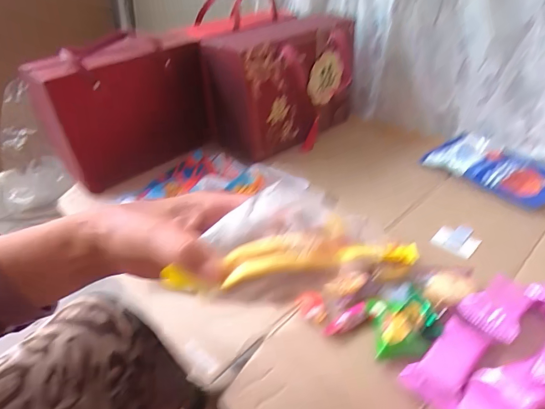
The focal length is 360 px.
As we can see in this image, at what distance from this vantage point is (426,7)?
2.022 feet

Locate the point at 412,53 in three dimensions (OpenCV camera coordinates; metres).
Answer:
(0.255, -0.278, 0.681)

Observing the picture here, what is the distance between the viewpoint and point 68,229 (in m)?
0.252

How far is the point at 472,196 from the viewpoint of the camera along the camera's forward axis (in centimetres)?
53.8

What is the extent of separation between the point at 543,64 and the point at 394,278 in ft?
1.392

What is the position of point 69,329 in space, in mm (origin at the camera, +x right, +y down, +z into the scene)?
(-209, 129, 352)

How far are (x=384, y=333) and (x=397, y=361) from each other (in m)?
0.025

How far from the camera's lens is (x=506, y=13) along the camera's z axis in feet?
1.846

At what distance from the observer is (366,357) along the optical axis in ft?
1.104

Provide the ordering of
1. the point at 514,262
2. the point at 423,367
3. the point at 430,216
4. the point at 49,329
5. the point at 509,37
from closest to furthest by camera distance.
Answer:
the point at 423,367 < the point at 49,329 < the point at 514,262 < the point at 430,216 < the point at 509,37

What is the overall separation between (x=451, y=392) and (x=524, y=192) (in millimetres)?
355

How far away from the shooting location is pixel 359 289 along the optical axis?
0.386m

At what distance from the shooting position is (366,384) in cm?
32.2

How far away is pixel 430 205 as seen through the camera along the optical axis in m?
0.524

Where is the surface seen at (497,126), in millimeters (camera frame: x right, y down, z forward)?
(387, -135, 651)

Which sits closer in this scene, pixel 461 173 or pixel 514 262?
pixel 514 262

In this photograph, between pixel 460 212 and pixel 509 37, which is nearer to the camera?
pixel 460 212

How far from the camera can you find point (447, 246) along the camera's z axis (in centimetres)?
46.2

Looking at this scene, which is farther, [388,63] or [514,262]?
[388,63]

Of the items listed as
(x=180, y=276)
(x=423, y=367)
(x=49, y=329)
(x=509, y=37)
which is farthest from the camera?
(x=509, y=37)

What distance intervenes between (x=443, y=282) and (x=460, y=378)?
0.340 ft

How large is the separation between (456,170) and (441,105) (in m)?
0.175

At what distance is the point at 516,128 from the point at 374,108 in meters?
0.252
